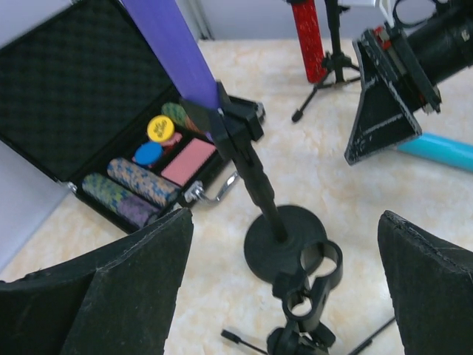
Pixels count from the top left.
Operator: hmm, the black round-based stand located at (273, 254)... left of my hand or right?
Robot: Left
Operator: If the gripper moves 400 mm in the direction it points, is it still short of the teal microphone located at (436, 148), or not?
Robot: No
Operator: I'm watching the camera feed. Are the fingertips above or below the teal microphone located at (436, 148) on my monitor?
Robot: Below
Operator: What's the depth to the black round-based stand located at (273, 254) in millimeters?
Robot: 400 mm
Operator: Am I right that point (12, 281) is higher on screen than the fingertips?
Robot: No
